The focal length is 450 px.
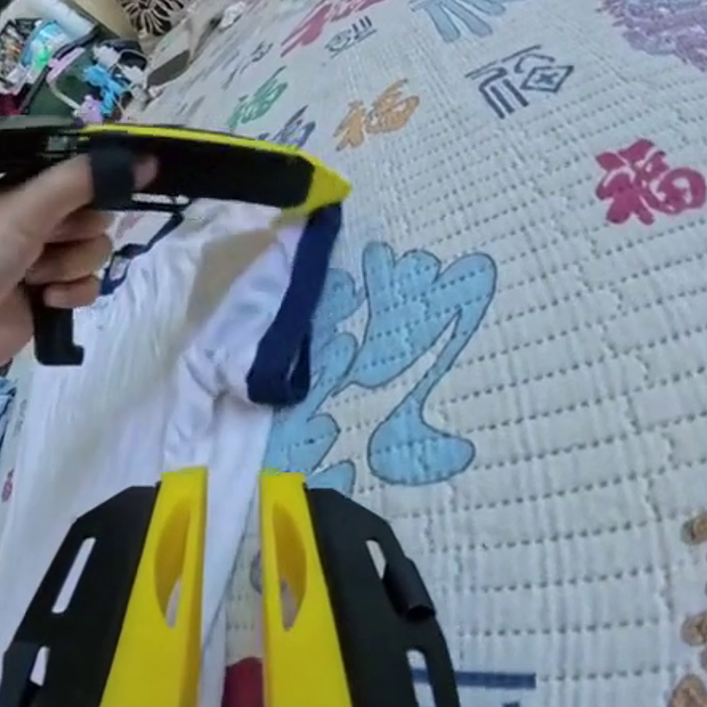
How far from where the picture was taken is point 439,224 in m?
0.195

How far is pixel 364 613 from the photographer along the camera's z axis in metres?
0.071

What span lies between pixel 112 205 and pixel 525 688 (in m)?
0.218

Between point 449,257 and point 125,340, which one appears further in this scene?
point 125,340

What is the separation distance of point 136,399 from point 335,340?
0.163 metres

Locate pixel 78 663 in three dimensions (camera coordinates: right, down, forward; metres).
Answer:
(-0.042, 0.047, 0.049)

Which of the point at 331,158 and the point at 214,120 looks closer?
the point at 331,158

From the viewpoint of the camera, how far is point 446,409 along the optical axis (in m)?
0.151

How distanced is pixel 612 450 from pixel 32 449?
1.631 feet

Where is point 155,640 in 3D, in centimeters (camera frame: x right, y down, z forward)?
(-3.1, 4.6, 5.7)

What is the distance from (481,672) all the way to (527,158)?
18.9cm

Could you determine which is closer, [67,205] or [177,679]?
[177,679]

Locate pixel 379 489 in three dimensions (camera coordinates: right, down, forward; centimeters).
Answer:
(1.0, 4.5, 14.8)

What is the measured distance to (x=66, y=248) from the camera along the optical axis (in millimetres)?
178

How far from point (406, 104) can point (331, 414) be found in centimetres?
19.5

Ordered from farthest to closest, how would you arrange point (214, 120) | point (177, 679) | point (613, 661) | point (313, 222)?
point (214, 120)
point (313, 222)
point (613, 661)
point (177, 679)

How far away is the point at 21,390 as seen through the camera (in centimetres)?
53.6

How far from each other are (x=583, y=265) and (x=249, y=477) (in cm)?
15.2

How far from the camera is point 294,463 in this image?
17.3cm

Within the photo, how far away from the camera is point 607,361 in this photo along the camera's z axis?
0.129 m

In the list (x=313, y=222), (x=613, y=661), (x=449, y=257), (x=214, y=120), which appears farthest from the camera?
(x=214, y=120)

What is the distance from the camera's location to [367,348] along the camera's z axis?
0.183 metres

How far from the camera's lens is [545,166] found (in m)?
0.178
